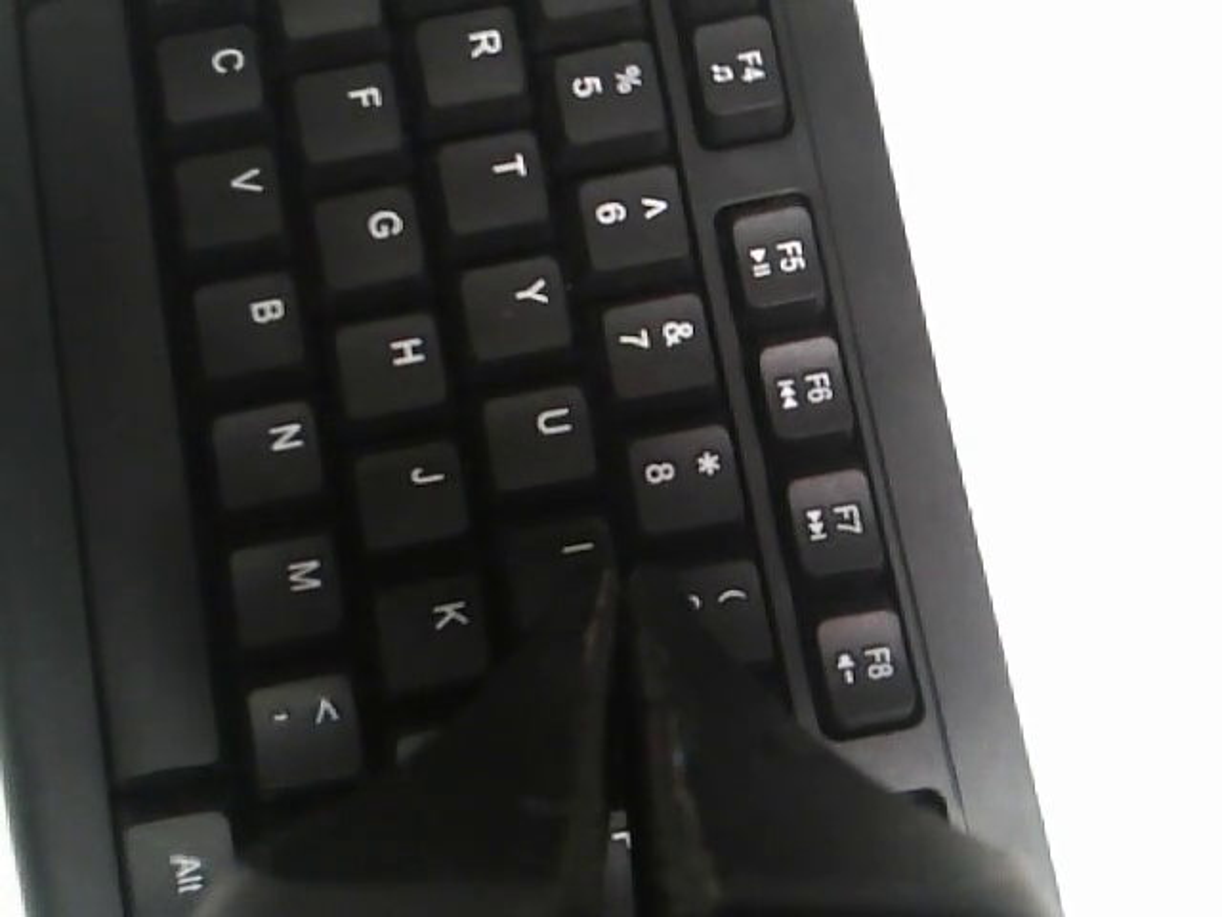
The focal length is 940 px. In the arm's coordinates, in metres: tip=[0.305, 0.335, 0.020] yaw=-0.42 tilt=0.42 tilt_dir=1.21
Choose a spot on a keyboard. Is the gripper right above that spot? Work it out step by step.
Keyboard: pixel (485, 319)
Where the gripper would land: (620, 674)
Gap right in the image ~ -0.021 m
Gap up in the image ~ 0.049 m
Image right, in the arm's axes = (cos(yaw), sin(yaw)) = (cos(-0.42), sin(-0.42)) = (0.913, -0.408)
Image up, in the arm's axes = (-sin(yaw), cos(yaw)) = (0.408, 0.913)
Move = gap right * image right + gap up * image up = -0.021 * (0.913, -0.408) + 0.049 * (0.408, 0.913) = (0.001, 0.053) m
Target = tip + move = (0.305, 0.335) + (0.001, 0.053) = (0.306, 0.388) m
Length of the move = sqrt(0.001**2 + 0.053**2) = 0.053 m
Lined up (within 0.02 m)? 0.053 >= 0.02, so no
